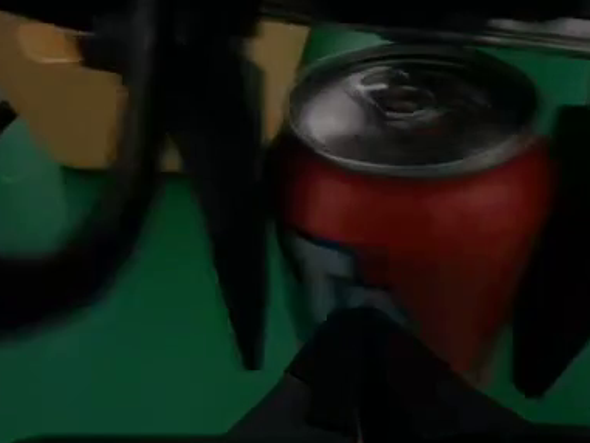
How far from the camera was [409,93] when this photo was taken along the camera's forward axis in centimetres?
10.9

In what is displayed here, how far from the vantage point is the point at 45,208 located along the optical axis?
0.30 metres

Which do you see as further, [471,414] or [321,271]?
[321,271]

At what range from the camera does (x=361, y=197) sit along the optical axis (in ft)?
0.32

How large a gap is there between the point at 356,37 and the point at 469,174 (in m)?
0.35

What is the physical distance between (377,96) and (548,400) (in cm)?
14.1

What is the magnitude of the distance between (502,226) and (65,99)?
0.788 ft

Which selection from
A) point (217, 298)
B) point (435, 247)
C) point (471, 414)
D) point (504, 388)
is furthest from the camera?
point (217, 298)

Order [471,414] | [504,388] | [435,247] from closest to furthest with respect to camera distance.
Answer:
[471,414] < [435,247] < [504,388]

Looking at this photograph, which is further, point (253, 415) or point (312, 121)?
point (312, 121)

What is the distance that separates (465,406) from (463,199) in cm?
4.5

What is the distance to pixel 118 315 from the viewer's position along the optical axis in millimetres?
234

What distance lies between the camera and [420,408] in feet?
0.21

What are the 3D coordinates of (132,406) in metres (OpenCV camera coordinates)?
(-0.065, 0.074, 0.199)

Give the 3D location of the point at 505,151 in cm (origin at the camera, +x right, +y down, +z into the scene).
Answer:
(4.1, -1.4, 10.0)

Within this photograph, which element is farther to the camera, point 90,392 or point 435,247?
point 90,392

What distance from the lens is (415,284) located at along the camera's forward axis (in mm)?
101

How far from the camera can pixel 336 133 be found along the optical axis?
10.4 centimetres

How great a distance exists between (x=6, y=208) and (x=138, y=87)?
25.2 cm

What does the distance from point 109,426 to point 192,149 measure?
0.14 meters

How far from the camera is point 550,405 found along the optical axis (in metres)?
0.18

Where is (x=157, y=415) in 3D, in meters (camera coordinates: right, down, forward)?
(-0.054, 0.076, 0.194)

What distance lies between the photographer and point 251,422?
0.198 feet
